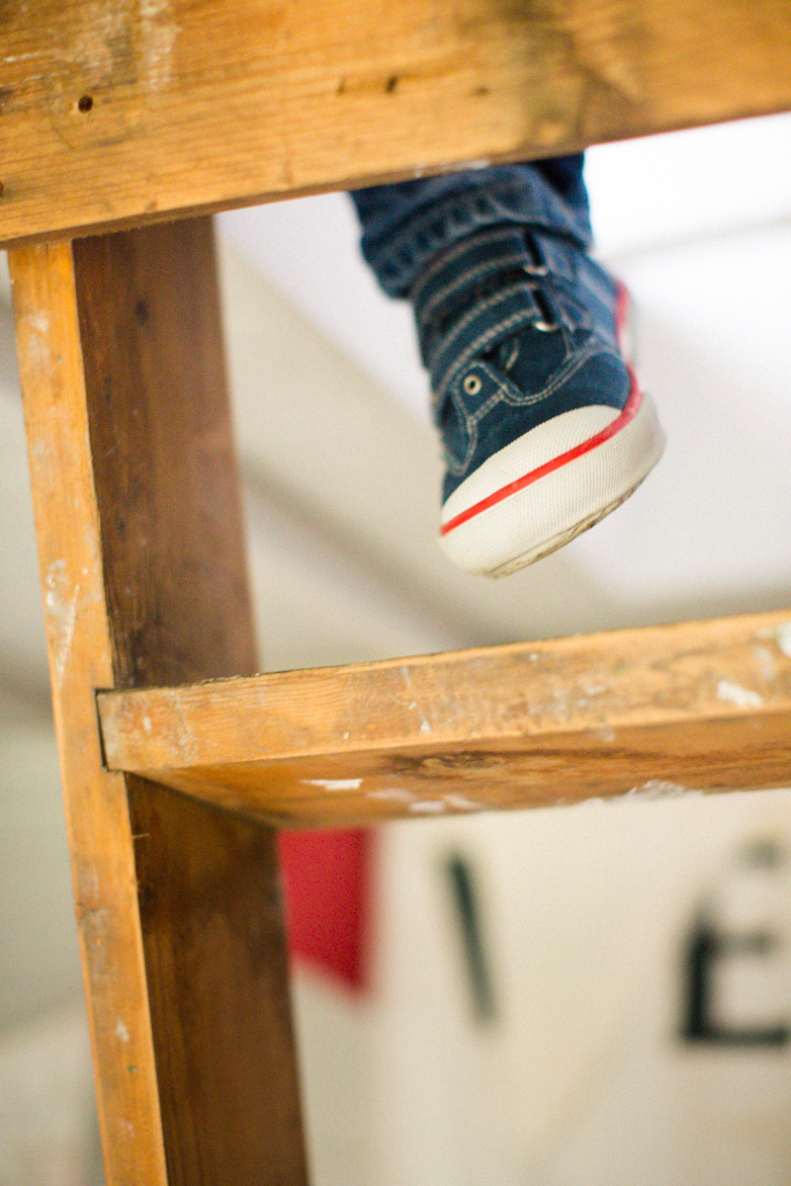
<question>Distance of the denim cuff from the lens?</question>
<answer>36.2 centimeters</answer>
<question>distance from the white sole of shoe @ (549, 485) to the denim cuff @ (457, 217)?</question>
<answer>11.0 centimeters</answer>
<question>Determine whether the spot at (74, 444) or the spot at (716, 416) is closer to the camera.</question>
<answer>the spot at (74, 444)</answer>
